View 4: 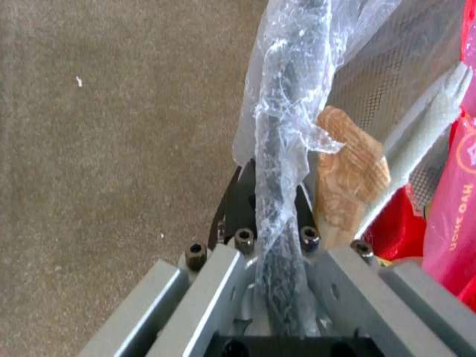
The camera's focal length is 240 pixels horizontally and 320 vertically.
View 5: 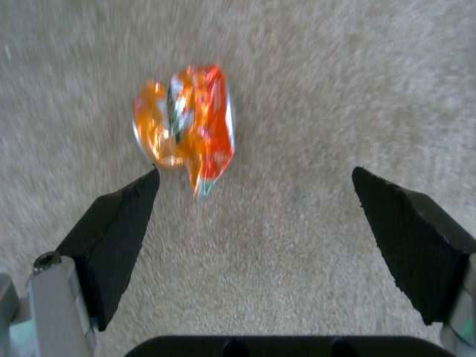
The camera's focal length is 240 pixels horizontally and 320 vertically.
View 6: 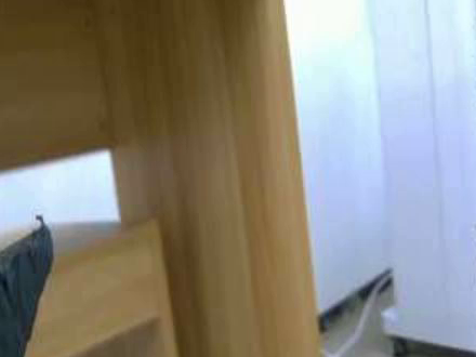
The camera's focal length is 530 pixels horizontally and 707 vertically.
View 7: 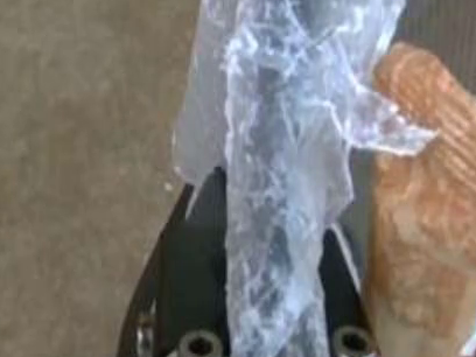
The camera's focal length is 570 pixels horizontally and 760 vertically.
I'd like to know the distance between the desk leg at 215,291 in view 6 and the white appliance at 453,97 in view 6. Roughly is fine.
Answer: 712 mm
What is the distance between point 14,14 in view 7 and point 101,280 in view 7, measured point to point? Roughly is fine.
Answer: 181 mm
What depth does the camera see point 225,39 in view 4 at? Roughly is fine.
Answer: 506 mm
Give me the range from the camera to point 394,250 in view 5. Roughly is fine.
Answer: 95 mm
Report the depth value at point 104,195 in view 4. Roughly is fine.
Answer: 344 mm
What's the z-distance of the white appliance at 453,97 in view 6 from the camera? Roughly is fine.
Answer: 1144 mm
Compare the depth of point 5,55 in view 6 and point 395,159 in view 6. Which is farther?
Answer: point 395,159 in view 6
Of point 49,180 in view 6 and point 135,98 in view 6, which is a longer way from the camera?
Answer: point 49,180 in view 6
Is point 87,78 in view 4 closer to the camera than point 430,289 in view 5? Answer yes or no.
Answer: no
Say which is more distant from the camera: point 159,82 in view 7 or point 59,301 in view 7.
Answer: point 159,82 in view 7
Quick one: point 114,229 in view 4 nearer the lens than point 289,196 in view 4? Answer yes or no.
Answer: no
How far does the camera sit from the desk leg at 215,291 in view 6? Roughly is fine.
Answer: 687 mm
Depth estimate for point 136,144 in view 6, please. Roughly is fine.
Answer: 759 mm
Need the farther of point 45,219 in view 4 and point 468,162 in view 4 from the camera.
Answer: point 45,219 in view 4
